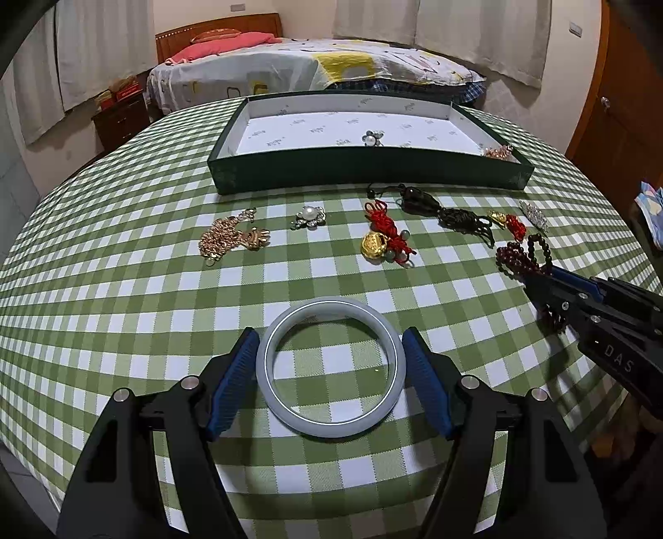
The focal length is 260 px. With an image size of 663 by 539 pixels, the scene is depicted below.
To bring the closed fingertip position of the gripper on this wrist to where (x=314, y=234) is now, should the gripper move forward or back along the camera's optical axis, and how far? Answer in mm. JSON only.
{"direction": "forward", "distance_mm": 42}

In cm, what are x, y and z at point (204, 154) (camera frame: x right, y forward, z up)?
(-15.2, 25.6, 13.5)

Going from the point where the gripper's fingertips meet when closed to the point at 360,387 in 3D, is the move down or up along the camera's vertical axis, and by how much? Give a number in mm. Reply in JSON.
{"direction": "down", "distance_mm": 23}

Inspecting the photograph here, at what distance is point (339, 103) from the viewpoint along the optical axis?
1.064 ft

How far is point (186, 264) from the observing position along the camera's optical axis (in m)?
0.154

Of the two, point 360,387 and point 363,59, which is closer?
point 360,387

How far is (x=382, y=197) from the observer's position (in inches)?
7.90

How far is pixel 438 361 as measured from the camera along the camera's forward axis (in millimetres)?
85

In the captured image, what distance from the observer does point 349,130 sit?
28.6cm

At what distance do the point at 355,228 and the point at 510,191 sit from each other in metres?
0.201

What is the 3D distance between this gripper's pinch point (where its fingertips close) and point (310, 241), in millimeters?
66

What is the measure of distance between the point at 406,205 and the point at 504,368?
0.136m

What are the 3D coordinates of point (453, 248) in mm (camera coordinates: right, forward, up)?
(88, 169, 14)

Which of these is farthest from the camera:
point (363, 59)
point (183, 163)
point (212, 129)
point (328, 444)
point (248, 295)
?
point (363, 59)

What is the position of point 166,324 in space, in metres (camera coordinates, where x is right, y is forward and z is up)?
(-0.098, 0.126, -0.034)

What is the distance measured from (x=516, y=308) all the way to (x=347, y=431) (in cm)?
13.3

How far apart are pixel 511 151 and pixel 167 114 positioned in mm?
1999

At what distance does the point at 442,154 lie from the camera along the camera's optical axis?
0.190 metres

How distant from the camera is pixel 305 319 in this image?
133 mm

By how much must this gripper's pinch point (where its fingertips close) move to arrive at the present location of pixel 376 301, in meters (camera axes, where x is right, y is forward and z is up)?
(0.026, 0.011, 0.015)

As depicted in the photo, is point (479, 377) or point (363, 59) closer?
point (479, 377)

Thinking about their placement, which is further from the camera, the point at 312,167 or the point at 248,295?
the point at 312,167

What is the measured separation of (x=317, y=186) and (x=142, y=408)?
0.641 feet

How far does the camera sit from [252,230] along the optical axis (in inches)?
6.65

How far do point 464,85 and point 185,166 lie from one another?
4.980ft

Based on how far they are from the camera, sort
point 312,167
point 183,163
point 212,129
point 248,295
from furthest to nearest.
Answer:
point 212,129 > point 183,163 > point 312,167 > point 248,295

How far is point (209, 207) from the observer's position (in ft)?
0.626
